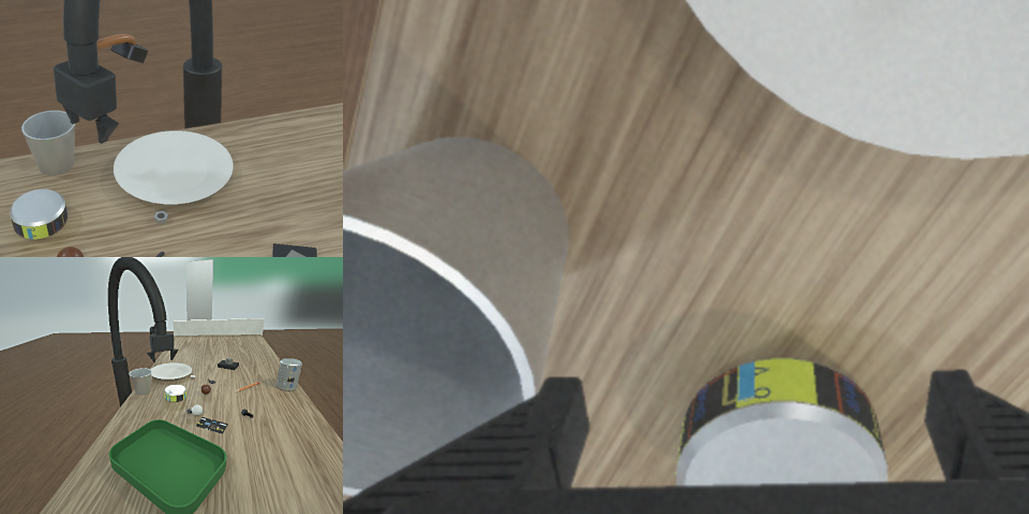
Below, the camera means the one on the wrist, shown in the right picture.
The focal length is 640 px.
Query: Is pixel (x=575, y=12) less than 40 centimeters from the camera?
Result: yep
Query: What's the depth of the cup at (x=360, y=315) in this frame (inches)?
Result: 8.8 inches
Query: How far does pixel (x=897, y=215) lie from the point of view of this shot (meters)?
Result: 0.224 meters
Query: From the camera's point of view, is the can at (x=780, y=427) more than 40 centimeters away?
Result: nope
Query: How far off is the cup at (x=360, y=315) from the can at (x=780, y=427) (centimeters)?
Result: 14.7 centimeters
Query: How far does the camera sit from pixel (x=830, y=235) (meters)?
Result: 0.231 meters
